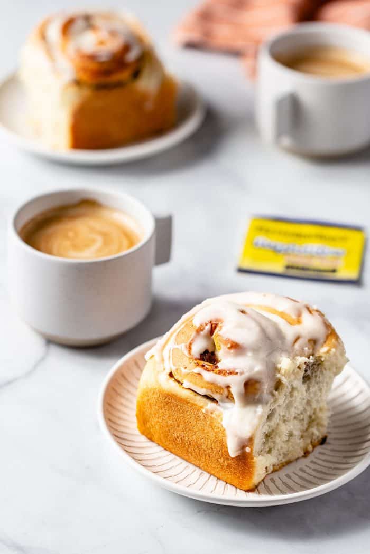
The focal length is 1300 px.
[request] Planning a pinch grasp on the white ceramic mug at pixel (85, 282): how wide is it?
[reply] ~9.6 centimeters.
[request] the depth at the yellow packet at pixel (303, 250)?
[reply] ~91.5 centimeters.
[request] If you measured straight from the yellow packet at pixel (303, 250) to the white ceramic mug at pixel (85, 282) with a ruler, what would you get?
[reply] ~20.4 centimeters.
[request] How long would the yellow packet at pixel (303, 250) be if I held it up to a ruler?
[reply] ~8.4 centimeters.
